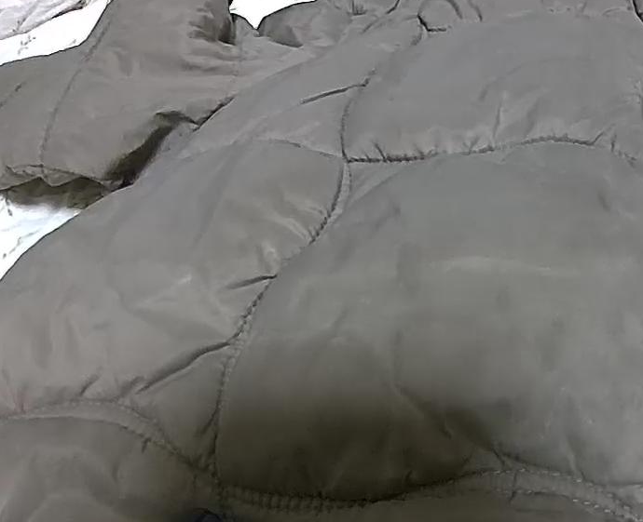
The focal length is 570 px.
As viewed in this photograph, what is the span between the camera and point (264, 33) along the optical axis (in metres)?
0.287

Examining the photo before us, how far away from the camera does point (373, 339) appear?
112 millimetres

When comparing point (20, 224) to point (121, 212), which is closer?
point (121, 212)

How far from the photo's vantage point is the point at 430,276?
11.9 centimetres

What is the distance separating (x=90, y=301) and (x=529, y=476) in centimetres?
11.6

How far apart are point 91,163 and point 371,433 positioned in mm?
160

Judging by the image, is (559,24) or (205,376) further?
(559,24)

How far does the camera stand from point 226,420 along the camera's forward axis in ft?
0.370

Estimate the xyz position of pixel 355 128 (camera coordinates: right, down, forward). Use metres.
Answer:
(0.009, -0.040, 0.173)

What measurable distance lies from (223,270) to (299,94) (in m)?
0.083

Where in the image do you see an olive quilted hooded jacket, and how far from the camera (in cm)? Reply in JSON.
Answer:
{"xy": [496, 246], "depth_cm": 12.0}

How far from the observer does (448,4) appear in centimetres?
23.7

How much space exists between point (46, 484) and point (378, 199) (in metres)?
0.104

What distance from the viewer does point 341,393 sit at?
0.106m

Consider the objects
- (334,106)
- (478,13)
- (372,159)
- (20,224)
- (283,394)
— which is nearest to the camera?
(283,394)

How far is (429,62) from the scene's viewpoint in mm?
191

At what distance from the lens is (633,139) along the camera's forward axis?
14.3cm

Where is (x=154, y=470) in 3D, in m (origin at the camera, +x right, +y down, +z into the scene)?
(-0.036, 0.041, 0.109)
